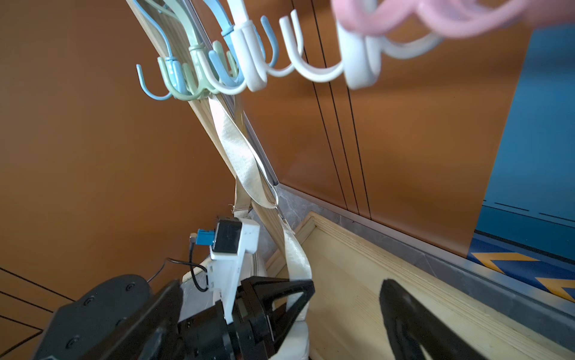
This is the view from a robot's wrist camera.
distance between the spot at x=402, y=340 and the spot at x=402, y=242 (centimetres) ... 48
dist the spot at x=347, y=196 to the spot at x=261, y=336 (centimetres) ... 44
depth of the spot at x=446, y=195 (centimetres) ... 36
closest between the spot at x=402, y=242 and the spot at x=402, y=340 ... spot at x=402, y=340
camera range to the spot at x=261, y=336 (centimetres) ... 19
distance from camera to the spot at x=270, y=302 (centimetres) ... 22
